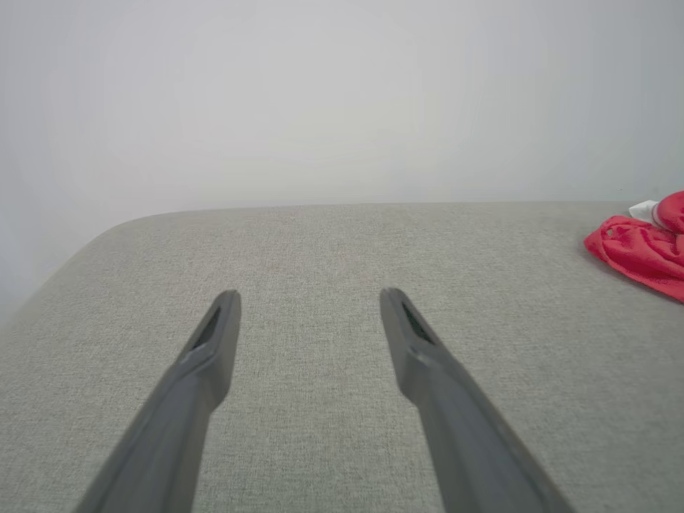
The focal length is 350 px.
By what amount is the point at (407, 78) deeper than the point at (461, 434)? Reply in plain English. The additional distance from the camera to the point at (407, 78), beyond the point at (461, 434), is 0.433 metres.
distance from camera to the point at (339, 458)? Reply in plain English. The point at (339, 458) is at a depth of 0.197 metres.
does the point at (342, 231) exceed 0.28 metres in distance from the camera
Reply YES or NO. YES.
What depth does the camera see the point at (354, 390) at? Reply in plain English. In camera coordinates, the point at (354, 390) has a depth of 0.227 metres.
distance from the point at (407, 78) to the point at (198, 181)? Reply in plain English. Between the point at (407, 78) and the point at (198, 181), the distance is 0.367 metres.
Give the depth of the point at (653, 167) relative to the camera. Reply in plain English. In this image, the depth of the point at (653, 167) is roughly 0.611 metres.
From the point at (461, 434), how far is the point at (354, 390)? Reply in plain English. The point at (461, 434) and the point at (354, 390) are 0.169 metres apart.
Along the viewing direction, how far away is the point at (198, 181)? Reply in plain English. Along the camera's viewing axis, the point at (198, 181) is 0.579 metres out.
